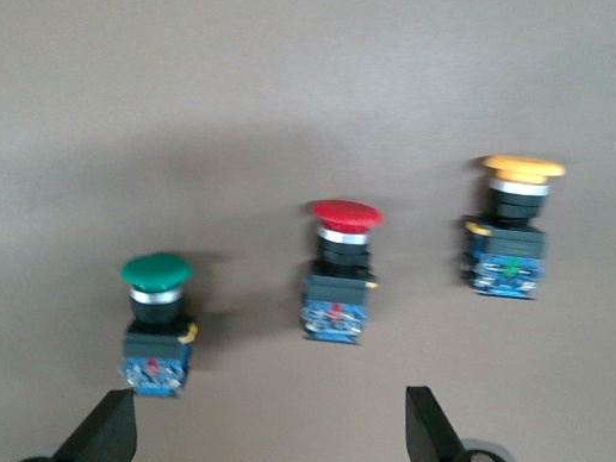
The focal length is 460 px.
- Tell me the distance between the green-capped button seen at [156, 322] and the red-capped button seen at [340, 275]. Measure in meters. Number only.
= 0.107
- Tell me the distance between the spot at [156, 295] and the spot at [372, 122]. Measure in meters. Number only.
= 0.155
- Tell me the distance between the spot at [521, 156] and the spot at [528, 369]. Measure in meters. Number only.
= 0.139
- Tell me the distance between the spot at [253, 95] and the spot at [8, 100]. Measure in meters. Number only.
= 0.137
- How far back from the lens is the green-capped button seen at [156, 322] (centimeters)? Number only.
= 26.0
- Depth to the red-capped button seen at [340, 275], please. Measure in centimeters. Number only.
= 25.7
